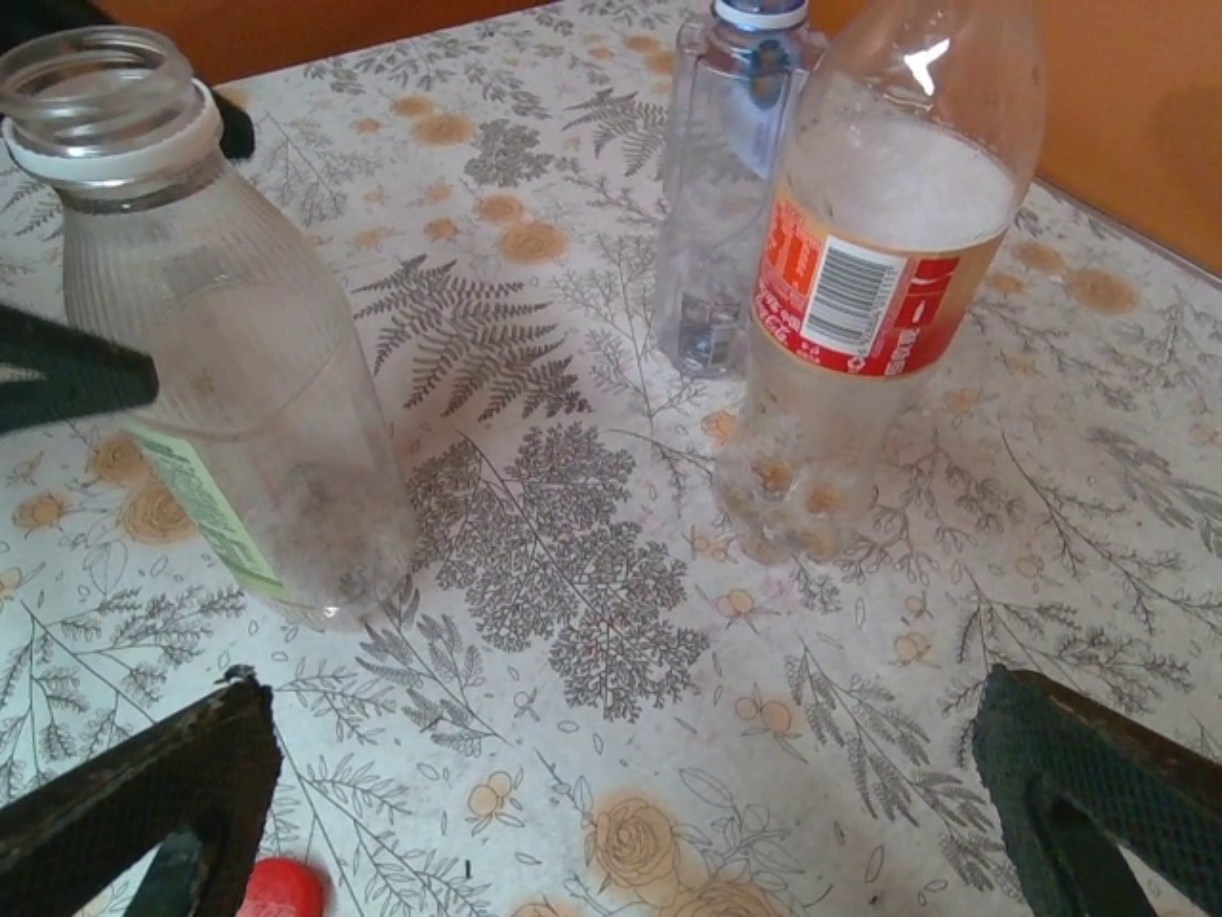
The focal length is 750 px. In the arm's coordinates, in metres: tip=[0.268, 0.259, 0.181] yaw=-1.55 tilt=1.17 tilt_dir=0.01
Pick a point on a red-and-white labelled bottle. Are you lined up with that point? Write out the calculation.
Red-and-white labelled bottle: at (879, 268)
Spot straight below the gripper: below the image
Offset right in the image ≈ 0.064 m
Offset up in the image ≈ 0.119 m
Image right, in the arm's axes = (cos(yaw), sin(yaw)) = (cos(-1.55), sin(-1.55)) = (0.021, -1.000)
Image up, in the arm's axes = (-sin(yaw), cos(yaw)) = (1.000, 0.021)
Move = offset right × image right + offset up × image up = 0.064 × (0.021, -1.000) + 0.119 × (1.000, 0.021) = (0.120, -0.062) m
Target = tip + move = (0.268, 0.259) + (0.120, -0.062) = (0.388, 0.197) m
Distance to move = √(0.120² + (-0.062)²) = 0.135 m
Lined up (within 0.02 m)? 0.135 ≥ 0.02, so no
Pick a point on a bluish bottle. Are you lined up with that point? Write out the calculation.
Bluish bottle: at (726, 191)
Spot straight below the gripper: below the image
Offset right in the image ≈ 0.044 m
Offset up in the image ≈ 0.232 m
Image right, in the arm's axes = (cos(yaw), sin(yaw)) = (cos(-1.55), sin(-1.55)) = (0.021, -1.000)
Image up, in the arm's axes = (-sin(yaw), cos(yaw)) = (1.000, 0.021)
Move = offset right × image right + offset up × image up = 0.044 × (0.021, -1.000) + 0.232 × (1.000, 0.021) = (0.233, -0.039) m
Target = tip + move = (0.268, 0.259) + (0.233, -0.039) = (0.501, 0.220) m
Distance to move = √(0.233² + (-0.039)²) = 0.236 m
Lined up (within 0.02 m)? 0.236 ≥ 0.02, so no
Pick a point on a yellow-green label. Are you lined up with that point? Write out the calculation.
Yellow-green label: at (214, 511)
Spot straight below the gripper: below the image
Offset right in the image ≈ -0.119 m
Offset up in the image ≈ 0.094 m
Image right, in the arm's axes = (cos(yaw), sin(yaw)) = (cos(-1.55), sin(-1.55)) = (0.021, -1.000)
Image up, in the arm's axes = (-sin(yaw), cos(yaw)) = (1.000, 0.021)
Move = offset right × image right + offset up × image up = -0.119 × (0.021, -1.000) + 0.094 × (1.000, 0.021) = (0.092, 0.121) m
Target = tip + move = (0.268, 0.259) + (0.092, 0.121) = (0.360, 0.380) m
Distance to move = √(0.092² + 0.121²) = 0.152 m
Lined up (within 0.02 m)? 0.152 ≥ 0.02, so no
